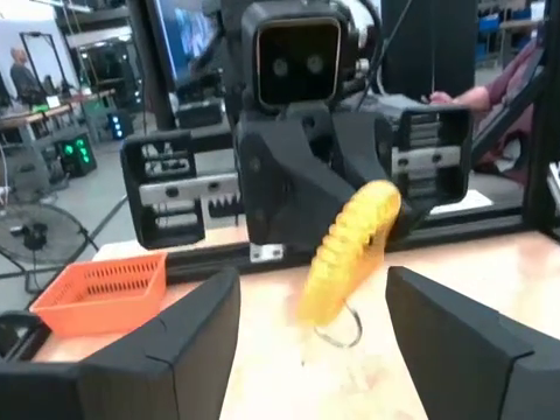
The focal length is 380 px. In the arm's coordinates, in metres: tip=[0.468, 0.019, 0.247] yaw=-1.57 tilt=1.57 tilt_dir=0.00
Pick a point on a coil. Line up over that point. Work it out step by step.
Coil: pixel (348, 263)
Spot straight below the gripper: (310, 284)
Offset right in the image ≈ 0.012 m
Offset up in the image ≈ 0.001 m
Image right, in the arm's axes = (cos(yaw), sin(yaw)) = (cos(-1.57), sin(-1.57)) = (0.001, -1.000)
Image up, in the arm's axes = (-sin(yaw), cos(yaw)) = (1.000, 0.001)
Move = offset right × image right + offset up × image up = 0.012 × (0.001, -1.000) + 0.001 × (1.000, 0.001) = (0.001, -0.012) m
Target = tip + move = (0.468, 0.019) + (0.001, -0.012) = (0.469, 0.007) m
Distance to move = √(0.001² + (-0.012)²) = 0.012 m
Lined up before the move (within 0.02 m)? 0.012 < 0.02, so yes
